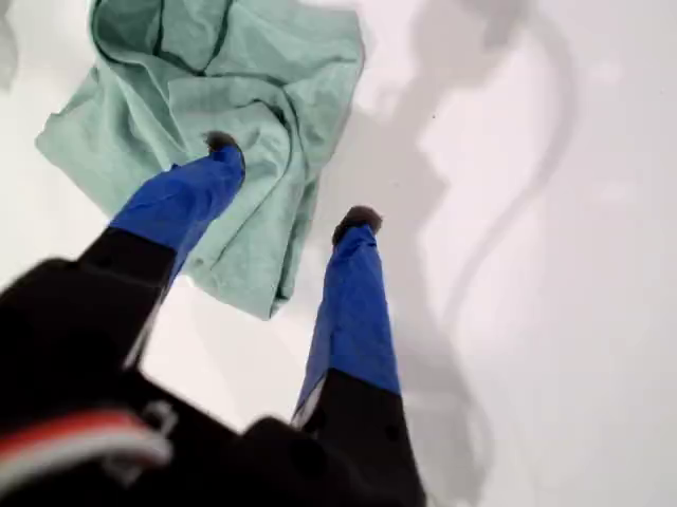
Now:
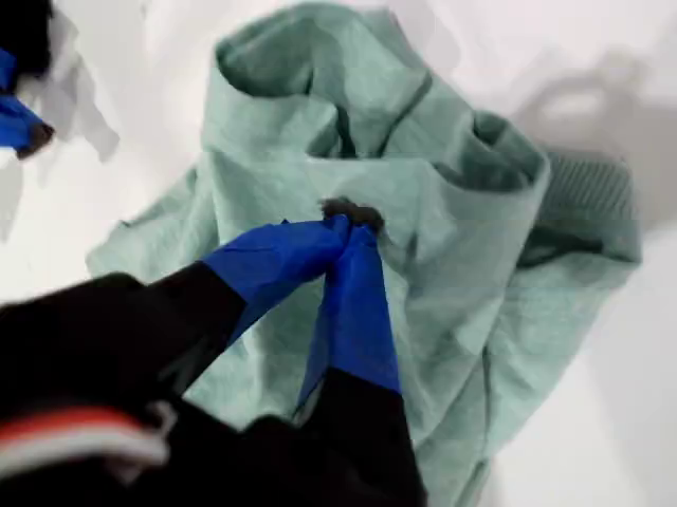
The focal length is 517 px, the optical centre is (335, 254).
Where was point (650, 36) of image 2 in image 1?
out of view
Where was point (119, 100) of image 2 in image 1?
out of view
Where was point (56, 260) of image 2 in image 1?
out of view
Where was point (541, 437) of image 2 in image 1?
[367, 131]
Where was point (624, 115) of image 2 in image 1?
out of view
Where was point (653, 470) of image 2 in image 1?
[428, 125]
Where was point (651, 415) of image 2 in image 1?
[421, 93]
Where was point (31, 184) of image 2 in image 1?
out of view
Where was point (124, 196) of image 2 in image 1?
[26, 69]
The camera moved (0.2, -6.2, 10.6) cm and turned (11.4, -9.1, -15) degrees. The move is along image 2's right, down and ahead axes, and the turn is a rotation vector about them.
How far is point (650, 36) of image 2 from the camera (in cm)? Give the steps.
Same point in image 1: out of view, so can't triangulate
Depth ~ 18.2 cm
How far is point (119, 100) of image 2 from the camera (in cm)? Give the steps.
Same point in image 1: out of view, so can't triangulate
Depth ~ 32.9 cm
